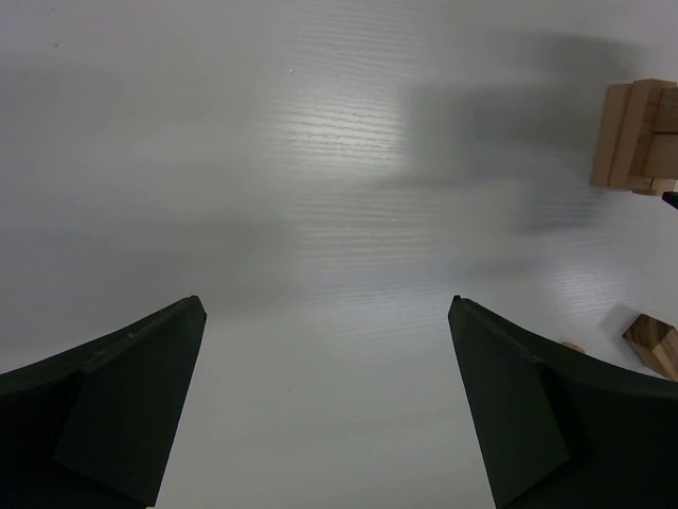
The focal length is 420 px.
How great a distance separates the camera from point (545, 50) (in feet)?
0.925

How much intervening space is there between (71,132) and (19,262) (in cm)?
7.7

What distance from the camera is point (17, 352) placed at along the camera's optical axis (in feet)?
0.776

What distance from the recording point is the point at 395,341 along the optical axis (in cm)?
31.2

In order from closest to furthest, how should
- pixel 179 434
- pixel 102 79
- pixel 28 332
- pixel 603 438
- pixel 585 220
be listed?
pixel 603 438, pixel 102 79, pixel 28 332, pixel 179 434, pixel 585 220

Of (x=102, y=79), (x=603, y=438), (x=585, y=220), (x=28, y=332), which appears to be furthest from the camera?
(x=585, y=220)

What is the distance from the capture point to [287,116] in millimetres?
245

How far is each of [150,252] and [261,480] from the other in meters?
0.191

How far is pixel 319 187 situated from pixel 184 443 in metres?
0.198

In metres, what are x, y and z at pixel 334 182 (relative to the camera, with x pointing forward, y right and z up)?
(0.264, -0.006, 0.046)

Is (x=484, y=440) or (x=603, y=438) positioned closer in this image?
(x=603, y=438)

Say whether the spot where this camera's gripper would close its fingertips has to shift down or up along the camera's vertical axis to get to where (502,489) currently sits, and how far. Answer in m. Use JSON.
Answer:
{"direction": "down", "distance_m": 0.041}

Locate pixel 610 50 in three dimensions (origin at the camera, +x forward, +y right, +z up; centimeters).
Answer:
(29.7, 19.4, 14.8)

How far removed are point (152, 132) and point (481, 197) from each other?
0.219m

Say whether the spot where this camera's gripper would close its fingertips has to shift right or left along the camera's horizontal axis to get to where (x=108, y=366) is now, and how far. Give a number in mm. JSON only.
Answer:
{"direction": "left", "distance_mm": 45}

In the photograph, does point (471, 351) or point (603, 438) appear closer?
point (603, 438)

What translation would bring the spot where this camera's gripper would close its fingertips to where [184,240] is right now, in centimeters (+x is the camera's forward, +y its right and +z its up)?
(9.7, -8.8, 2.7)

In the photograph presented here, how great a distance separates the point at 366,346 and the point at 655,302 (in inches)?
11.42

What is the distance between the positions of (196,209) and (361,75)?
0.418 ft

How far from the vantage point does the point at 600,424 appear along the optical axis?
0.064 metres

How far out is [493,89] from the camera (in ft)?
0.914

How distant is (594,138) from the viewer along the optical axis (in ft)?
1.032

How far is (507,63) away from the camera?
276 mm

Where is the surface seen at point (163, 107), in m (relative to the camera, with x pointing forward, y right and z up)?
(0.224, -0.098, 0.080)

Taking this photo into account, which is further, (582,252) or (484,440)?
(582,252)

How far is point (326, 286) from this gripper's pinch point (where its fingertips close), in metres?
0.133

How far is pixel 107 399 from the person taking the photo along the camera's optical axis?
0.091 meters
